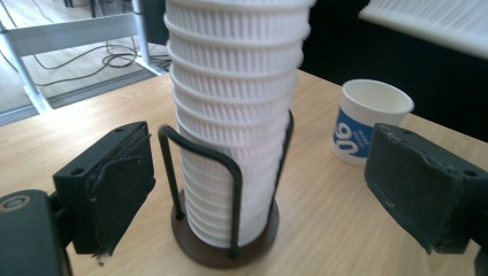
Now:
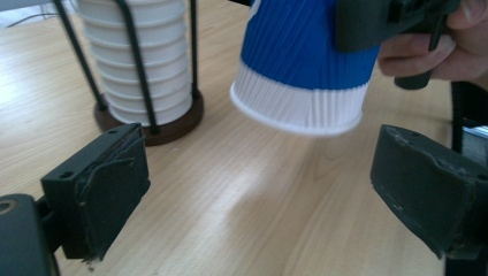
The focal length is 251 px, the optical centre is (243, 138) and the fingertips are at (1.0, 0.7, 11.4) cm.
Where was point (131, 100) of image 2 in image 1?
[217, 219]
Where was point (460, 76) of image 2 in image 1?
out of view
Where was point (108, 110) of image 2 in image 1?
[185, 217]
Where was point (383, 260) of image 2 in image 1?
out of view
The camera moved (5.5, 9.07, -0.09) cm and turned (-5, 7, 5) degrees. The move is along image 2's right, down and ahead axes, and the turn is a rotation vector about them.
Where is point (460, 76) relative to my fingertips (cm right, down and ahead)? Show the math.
In image 1: out of view, so can't triangulate
Estimated depth: about 18.1 cm
Right of the camera: about 15.8 cm
Down from the camera: about -4.5 cm
Offset = (right, down, depth) - fingertips = (15.8, -4.5, 18.1) - (1.0, 0.7, 11.4) = (14.8, -5.2, 6.7) cm
Between the fingers? no
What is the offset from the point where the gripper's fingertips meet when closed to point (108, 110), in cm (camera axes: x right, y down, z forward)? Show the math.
In image 1: (185, 217)
Lens distortion: small
Without the rotation = (185, 217) rotated by (5, -7, -5) degrees = (160, 202)
Shift in y = 202 - 110 = 92 px
Pixels from centre = 202 - 138 = 64 px
Depth = (focal length * move down - pixels from centre * move ahead) / shift = (251 * 9.07 - 64 * (-0.09)) / 92 = (2276.57 - (-5.76)) / 92 = 2282.33 / 92 = 24.8 cm
Right of the camera = (x - centre x) * depth / focal length = (108 - 243) * 24.8 / 251 = -13.3 cm
Down from the camera = (y - centre y) * depth / focal length = (110 - 138) * 24.8 / 251 = -2.8 cm
Offset = (right, down, depth) - fingertips = (-13.3, -2.8, 24.8) - (1.0, 0.7, 11.4) = (-14.3, -3.5, 13.4) cm
Between the fingers? no
